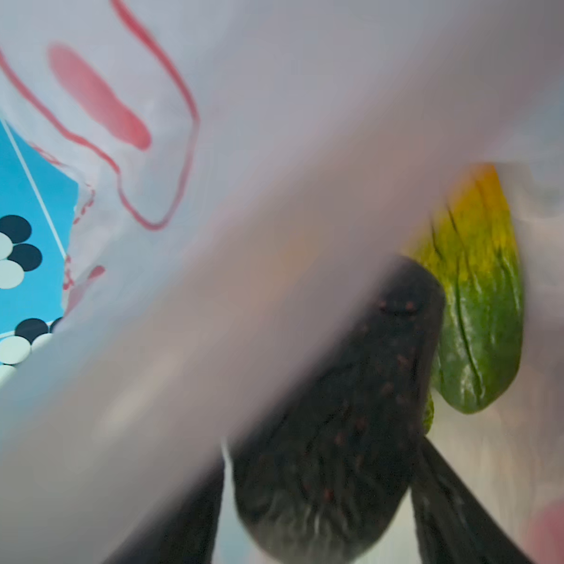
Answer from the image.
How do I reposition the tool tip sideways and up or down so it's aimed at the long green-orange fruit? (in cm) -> right: 6.5 / up: 3.8
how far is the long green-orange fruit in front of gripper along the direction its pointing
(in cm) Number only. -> 6.0
